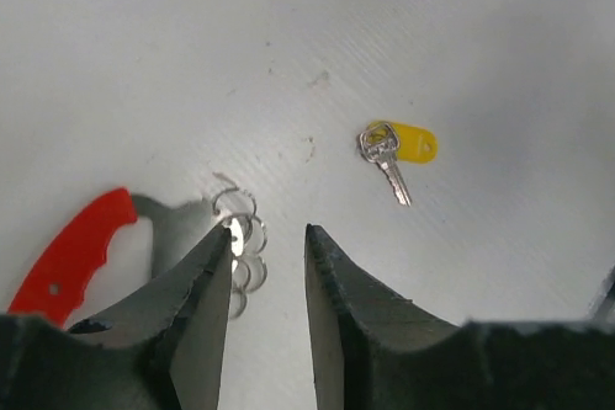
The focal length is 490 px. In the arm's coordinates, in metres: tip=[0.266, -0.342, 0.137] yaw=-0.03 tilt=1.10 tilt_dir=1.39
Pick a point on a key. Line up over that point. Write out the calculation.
Key: at (377, 143)
Going straight down, the gripper lands at: (211, 250)
Error right in the image ≈ 0.099 m
Error up in the image ≈ 0.067 m
Image right, in the arm's axes = (cos(yaw), sin(yaw)) = (cos(-0.03), sin(-0.03)) = (1.000, -0.030)
Image up, in the arm's axes = (-sin(yaw), cos(yaw)) = (0.030, 1.000)
Move = error right × image right + error up × image up = 0.099 × (1.000, -0.030) + 0.067 × (0.030, 1.000) = (0.101, 0.064) m
Goal = tip + move = (0.266, -0.342) + (0.101, 0.064) = (0.367, -0.278) m
Distance to move = √(0.101² + 0.064²) = 0.120 m
Already lined up (within 0.02 m)? 0.120 ≥ 0.02, so no
